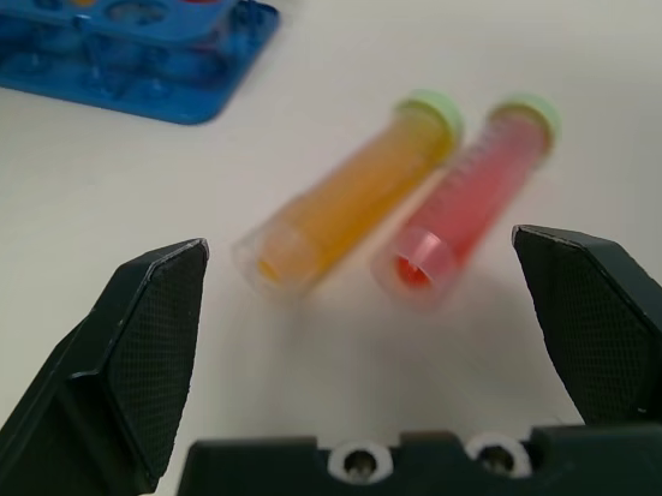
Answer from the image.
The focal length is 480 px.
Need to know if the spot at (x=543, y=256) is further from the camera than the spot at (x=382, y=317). no
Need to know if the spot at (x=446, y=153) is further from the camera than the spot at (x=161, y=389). yes
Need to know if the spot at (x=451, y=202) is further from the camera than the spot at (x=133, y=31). no
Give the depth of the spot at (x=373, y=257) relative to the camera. approx. 18.9 cm
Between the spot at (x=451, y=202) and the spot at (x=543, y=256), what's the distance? approx. 8.6 cm
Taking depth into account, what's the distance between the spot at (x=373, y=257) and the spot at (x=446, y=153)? approx. 6.1 cm
